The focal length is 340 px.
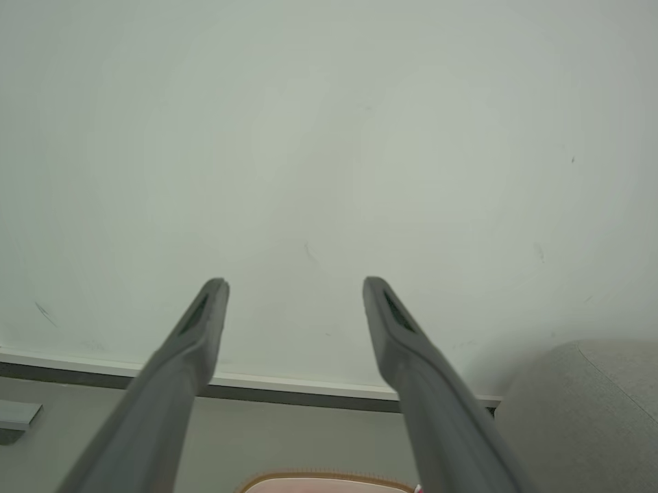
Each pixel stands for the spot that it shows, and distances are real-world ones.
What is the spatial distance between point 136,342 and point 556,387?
753 millimetres

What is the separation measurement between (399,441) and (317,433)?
18.0 centimetres

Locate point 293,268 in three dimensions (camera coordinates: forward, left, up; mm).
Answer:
(597, 65, -40)

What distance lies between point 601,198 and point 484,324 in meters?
0.303

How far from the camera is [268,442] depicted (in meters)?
0.628

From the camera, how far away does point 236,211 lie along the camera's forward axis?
54.0 cm

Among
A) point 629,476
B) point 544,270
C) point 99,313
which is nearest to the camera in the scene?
point 629,476

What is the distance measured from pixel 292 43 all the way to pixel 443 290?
0.497 metres

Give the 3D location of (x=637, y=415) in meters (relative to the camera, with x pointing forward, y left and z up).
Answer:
(0.465, -0.416, -0.228)

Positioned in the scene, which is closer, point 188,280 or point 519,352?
point 188,280

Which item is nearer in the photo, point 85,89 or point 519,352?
point 85,89

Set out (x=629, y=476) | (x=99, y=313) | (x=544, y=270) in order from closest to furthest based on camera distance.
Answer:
(x=629, y=476) → (x=99, y=313) → (x=544, y=270)

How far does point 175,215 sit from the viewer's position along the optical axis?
0.527 meters

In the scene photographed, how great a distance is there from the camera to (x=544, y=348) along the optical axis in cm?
76.8

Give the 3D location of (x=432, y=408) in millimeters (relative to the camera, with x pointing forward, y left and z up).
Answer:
(66, -20, -32)

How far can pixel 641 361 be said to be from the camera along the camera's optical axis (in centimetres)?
53.6

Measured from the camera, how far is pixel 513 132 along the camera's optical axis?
56.3cm

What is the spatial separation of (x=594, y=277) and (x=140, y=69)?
0.885 meters

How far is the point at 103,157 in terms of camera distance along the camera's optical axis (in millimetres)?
474

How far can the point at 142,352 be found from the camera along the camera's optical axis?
2.034 feet

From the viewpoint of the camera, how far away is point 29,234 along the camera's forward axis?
497 mm

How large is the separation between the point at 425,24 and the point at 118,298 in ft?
2.170

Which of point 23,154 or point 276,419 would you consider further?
point 276,419
